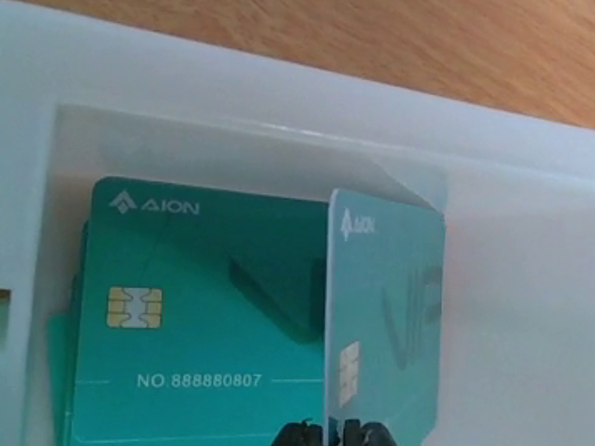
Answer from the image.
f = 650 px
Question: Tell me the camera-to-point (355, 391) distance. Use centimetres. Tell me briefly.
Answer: It's 9.7 cm away.

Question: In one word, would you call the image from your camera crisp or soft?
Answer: Soft

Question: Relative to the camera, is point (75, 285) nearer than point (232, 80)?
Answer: no

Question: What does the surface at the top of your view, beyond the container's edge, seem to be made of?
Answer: It seems to be made of wood or a wood-look material.

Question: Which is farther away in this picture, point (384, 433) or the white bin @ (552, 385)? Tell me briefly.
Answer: Farther: the white bin @ (552, 385)

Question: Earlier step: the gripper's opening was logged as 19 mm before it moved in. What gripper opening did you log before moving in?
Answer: The gripper opening was logged as 19 mm.

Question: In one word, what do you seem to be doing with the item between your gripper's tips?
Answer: Grasping

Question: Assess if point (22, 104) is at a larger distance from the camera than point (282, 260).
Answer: no

